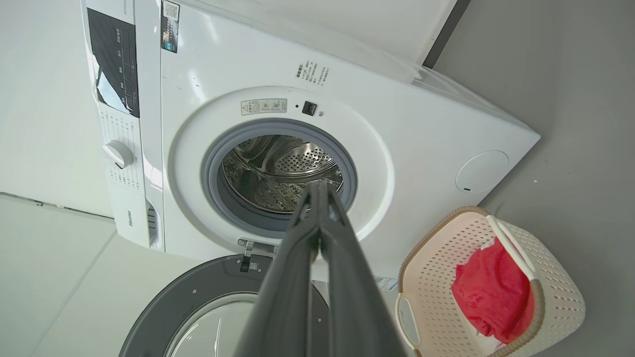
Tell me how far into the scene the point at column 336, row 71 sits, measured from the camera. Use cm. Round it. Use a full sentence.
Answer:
The distance between the camera and the point at column 336, row 71 comes out to 39 cm.
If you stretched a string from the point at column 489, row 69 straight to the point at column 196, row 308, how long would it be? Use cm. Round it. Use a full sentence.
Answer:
A string stretched from the point at column 489, row 69 to the point at column 196, row 308 would measure 97 cm.
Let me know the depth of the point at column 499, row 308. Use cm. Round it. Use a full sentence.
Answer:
The distance between the camera and the point at column 499, row 308 comes out to 42 cm.
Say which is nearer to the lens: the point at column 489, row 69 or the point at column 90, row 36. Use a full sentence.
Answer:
Between the point at column 489, row 69 and the point at column 90, row 36, the one more in the foreground is the point at column 90, row 36.
